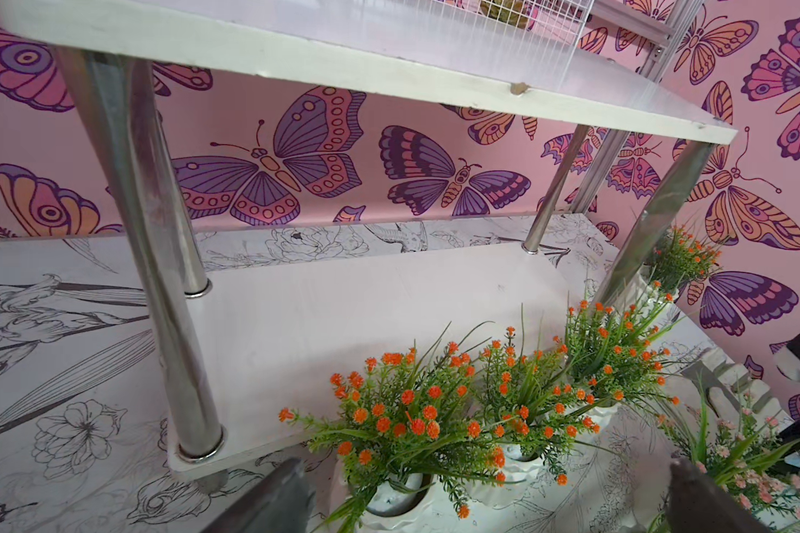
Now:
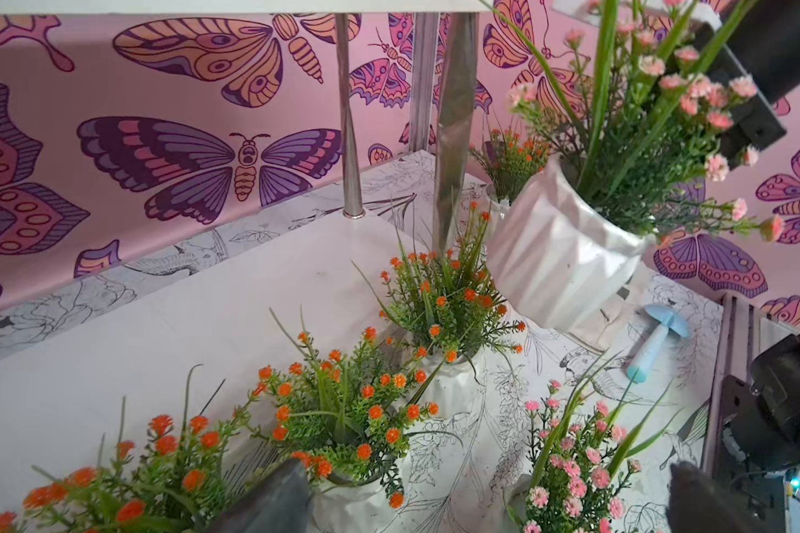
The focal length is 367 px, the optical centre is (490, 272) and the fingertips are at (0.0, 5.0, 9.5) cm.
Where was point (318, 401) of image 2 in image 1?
[522, 380]
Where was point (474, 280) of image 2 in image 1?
[638, 344]
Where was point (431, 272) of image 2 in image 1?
[607, 323]
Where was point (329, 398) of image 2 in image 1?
[529, 382]
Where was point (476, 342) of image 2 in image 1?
[631, 395]
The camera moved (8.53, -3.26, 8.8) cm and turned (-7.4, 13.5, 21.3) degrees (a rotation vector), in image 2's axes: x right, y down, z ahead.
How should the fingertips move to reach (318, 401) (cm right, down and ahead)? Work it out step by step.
In image 1: (522, 380)
Lens distortion: small
Without the rotation = (522, 380) rotated by (7.4, -13.5, -21.3) degrees = (465, 328)
Parallax in x = 465 − 318 = 147 px
Pixels from centre = 465 − 490 = -25 px
Depth = (focal length × move right − pixels from centre × move ahead) / parallax = (367 × 8.53 − (-25) × 8.8) / 147 = (3130.51 − (-220)) / 147 = 3350.51 / 147 = 22.8 cm
Right of the camera ≈ -10.7 cm
Down from the camera ≈ 7.5 cm
Offset = (right, down, depth) − fingertips = (-10.7, 7.5, 22.8) − (0.0, 5.0, 9.5) = (-10.7, 2.5, 13.3) cm
Between the fingers? no
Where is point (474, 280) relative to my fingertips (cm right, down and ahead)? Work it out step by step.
In image 1: (638, 344)
Lens distortion: small
Without the rotation = (638, 344) rotated by (7.4, -13.5, -21.3) degrees = (552, 255)
Parallax in x = 552 − 474 = 78 px
Pixels from centre = 552 − 490 = 62 px
Depth = (focal length × move right − pixels from centre × move ahead) / parallax = (367 × 8.53 − 62 × 8.8) / 78 = (3130.51 − 545.6) / 78 = 2584.91 / 78 = 33.1 cm
Right of the camera = (x − centre x) × depth / focal length = (474 − 490) × 33.1 / 367 = -1.4 cm
Down from the camera = (y − centre y) × depth / focal length = (280 − 272) × 33.1 / 367 = 0.7 cm
Offset = (right, down, depth) − fingertips = (-1.4, 0.7, 33.1) − (0.0, 5.0, 9.5) = (-1.4, -4.3, 23.6) cm
Between the fingers? no
